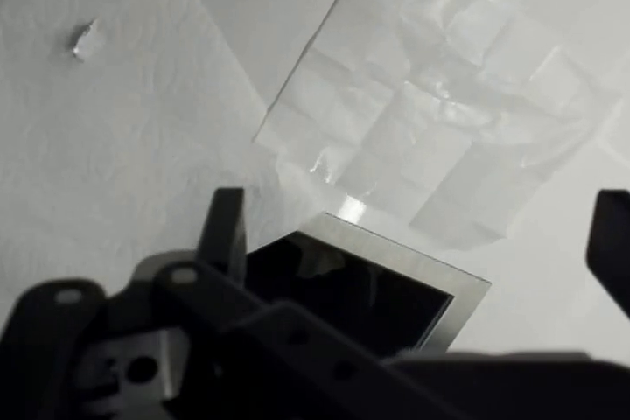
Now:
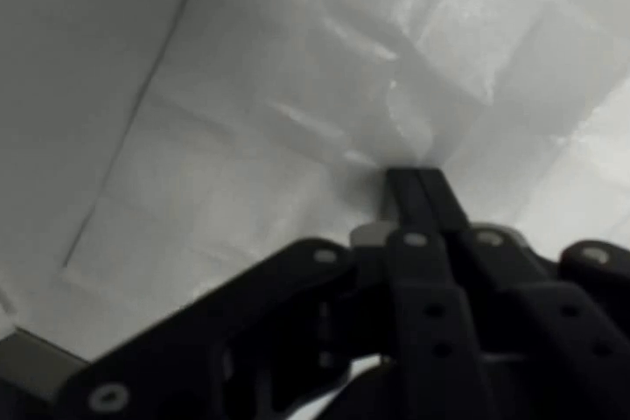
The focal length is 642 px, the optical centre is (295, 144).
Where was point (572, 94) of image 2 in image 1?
[593, 55]
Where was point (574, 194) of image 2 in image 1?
[600, 105]
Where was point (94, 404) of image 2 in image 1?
on the gripper
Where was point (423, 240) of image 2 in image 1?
on the gripper
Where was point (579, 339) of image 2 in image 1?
on the gripper
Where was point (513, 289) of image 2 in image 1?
on the gripper
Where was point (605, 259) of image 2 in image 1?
on the gripper
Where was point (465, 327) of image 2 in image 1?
on the gripper
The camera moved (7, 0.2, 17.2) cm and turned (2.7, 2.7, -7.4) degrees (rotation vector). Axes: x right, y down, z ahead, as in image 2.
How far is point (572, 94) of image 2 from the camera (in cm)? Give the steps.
Match in image 1: (593, 55)
Lens distortion: small
With the camera's turn undone = (593, 55) rotated by (-2.7, -2.7, 7.4) degrees = (563, 123)
Parallax in y = 123 - 94 = 29 px
Pixels from centre = 123 - 144 = -21 px
Depth = (focal length * move down - pixels from centre * move ahead) / parallax = (642 * 0.2 - (-21) * 17.2) / 29 = (128.4 - (-361.2)) / 29 = 489.6 / 29 = 16.9 cm
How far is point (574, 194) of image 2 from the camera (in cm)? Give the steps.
Match in image 1: (600, 105)
Lens distortion: small
With the camera's turn undone = (600, 105) rotated by (-2.7, -2.7, 7.4) degrees = (564, 173)
Parallax in y = 173 - 194 = -21 px
Pixels from centre = 173 - 144 = 29 px
Depth = (focal length * move down - pixels from centre * move ahead) / parallax = (642 * 0.2 - 29 * 17.2) / (-21) = (128.4 - 498.8) / (-21) = -370.4 / (-21) = 17.6 cm
